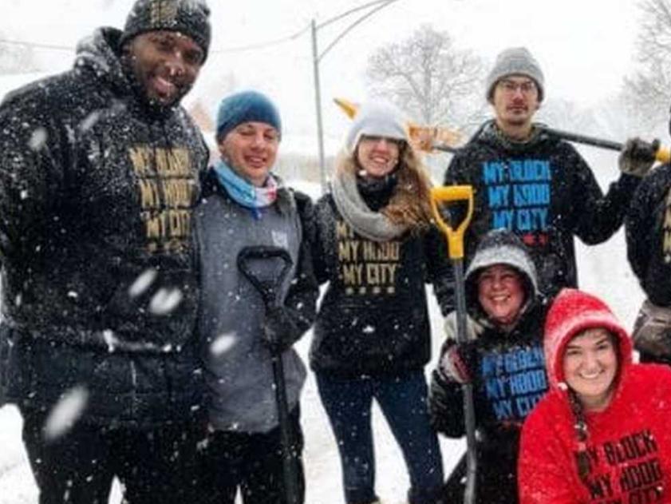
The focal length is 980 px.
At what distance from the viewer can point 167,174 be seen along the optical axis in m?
3.02

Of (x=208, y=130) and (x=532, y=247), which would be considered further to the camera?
(x=208, y=130)

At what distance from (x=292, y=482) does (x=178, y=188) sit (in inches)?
42.8

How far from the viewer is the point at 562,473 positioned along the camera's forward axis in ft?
10.6

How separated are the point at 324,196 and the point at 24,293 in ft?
5.75

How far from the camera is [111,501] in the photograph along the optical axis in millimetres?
5082

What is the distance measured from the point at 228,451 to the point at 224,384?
0.25 meters

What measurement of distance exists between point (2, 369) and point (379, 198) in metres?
1.81

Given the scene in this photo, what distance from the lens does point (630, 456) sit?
10.6 feet

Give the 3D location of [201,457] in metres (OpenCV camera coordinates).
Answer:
(-0.47, 0.71, 3.41)

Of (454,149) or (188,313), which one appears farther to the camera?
(454,149)

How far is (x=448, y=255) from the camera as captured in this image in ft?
13.5

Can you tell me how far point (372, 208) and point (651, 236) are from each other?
1144 mm

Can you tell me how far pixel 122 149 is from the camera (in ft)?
9.47

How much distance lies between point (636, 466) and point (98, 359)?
1.76 m

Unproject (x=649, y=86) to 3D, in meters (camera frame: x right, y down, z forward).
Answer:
(12.55, -6.61, 39.25)

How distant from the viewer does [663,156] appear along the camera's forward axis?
3.94 m

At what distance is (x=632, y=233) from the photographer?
13.4ft

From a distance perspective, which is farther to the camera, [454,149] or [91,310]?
[454,149]

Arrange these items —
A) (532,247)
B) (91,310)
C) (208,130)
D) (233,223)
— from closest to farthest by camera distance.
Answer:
(91,310), (233,223), (532,247), (208,130)

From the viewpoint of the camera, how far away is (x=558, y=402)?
3.31m

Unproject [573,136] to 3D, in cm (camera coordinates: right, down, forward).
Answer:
(105, -51, 434)

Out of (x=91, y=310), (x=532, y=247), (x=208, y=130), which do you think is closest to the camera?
(x=91, y=310)
